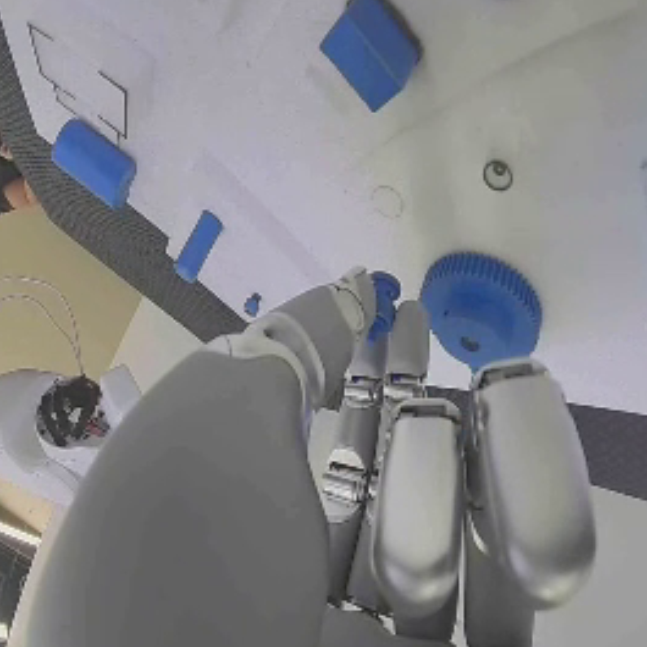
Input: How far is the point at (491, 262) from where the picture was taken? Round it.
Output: around 13 cm
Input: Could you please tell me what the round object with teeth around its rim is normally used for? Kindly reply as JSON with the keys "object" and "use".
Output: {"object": "gear wheel", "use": "transmitting rotation and torque between machine parts"}
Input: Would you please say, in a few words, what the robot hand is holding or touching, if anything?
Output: A small blue piece
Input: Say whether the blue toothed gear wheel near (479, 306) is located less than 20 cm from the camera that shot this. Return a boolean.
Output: true
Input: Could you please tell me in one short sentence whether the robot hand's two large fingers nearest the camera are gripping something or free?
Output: The two large fingers nearest the camera are free.
